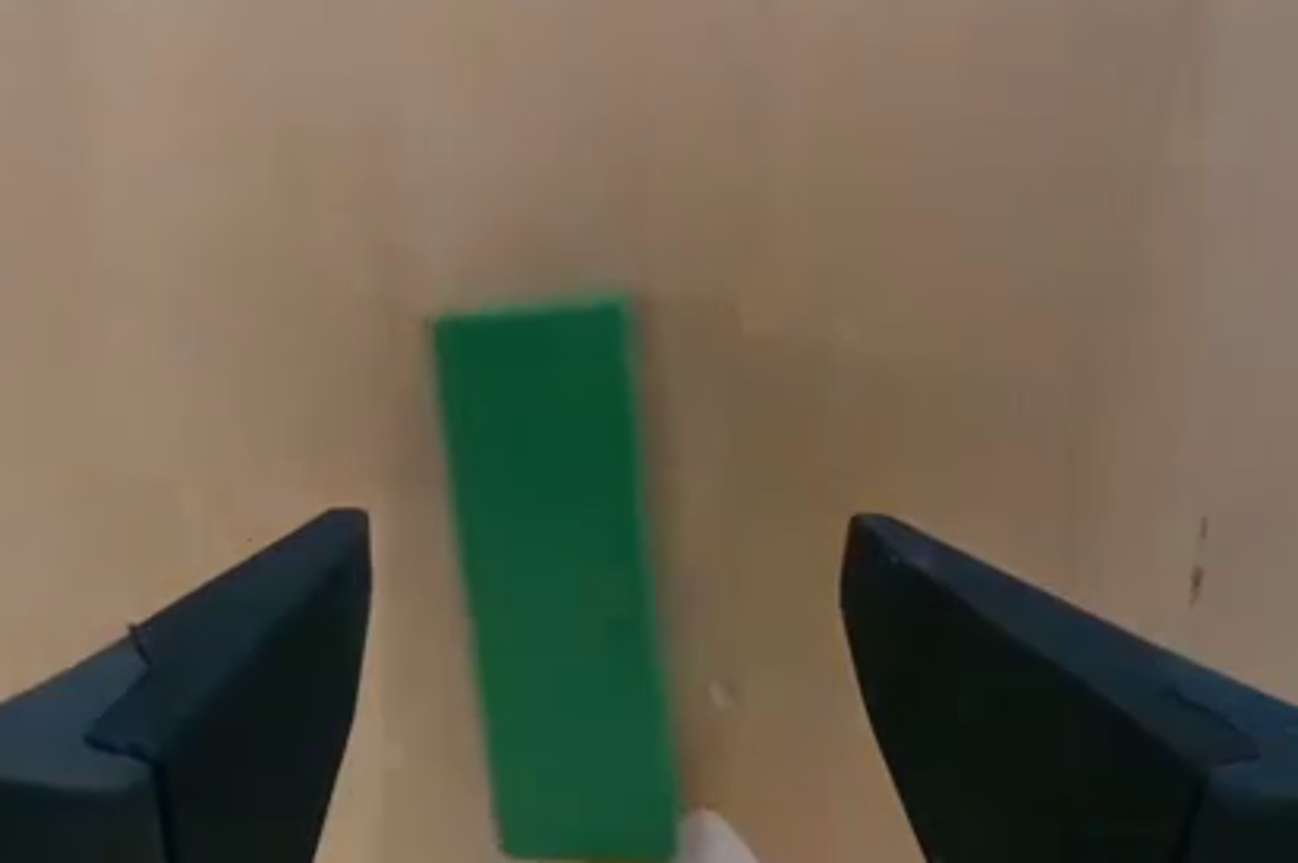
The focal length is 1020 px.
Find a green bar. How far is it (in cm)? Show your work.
Location: (537, 363)
Endpoints: (530, 307), (584, 859)
Apparent size = √((584 - 530)² + (859 - 307)²) = 555 px
True size ≈ 7.6 cm
Depth = focal length · true size / apparent size = 1020 · 7.6 / 555 = 14.0 cm
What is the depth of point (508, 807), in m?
0.14
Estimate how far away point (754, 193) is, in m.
0.13
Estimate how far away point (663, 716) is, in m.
0.14
